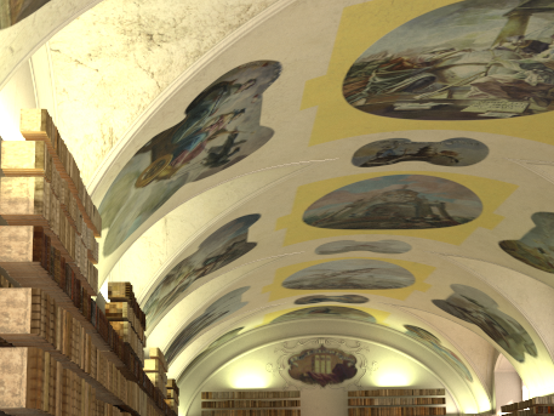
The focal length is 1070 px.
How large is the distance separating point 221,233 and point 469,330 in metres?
16.4

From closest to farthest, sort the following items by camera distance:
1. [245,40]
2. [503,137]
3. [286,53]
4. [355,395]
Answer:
[245,40], [286,53], [503,137], [355,395]

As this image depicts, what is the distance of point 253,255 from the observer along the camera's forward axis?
82.0 feet

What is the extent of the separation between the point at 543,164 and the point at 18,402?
12949 mm

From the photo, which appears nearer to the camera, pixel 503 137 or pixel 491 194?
pixel 503 137

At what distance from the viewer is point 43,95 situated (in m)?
12.2

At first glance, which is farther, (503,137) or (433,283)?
(433,283)

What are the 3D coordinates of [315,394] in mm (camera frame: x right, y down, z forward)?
(1365, 6566, 37531)

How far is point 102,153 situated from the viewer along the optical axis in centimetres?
1257

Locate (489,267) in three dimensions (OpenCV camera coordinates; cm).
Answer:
(537, 151, 2706)

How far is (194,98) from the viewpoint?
13107 millimetres

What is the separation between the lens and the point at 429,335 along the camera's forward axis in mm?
36559

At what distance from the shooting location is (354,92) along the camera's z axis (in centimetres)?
1574

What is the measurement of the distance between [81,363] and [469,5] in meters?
6.43

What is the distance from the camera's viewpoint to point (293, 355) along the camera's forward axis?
124ft

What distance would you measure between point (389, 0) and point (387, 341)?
26.5m

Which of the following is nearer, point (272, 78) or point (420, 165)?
point (272, 78)

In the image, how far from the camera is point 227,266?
24640 millimetres

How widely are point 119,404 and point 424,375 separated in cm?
2354

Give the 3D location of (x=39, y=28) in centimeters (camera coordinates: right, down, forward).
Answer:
(-185, -140, 849)

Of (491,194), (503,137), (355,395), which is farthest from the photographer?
(355,395)

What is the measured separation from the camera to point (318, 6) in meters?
12.3

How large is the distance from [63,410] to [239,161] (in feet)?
26.2
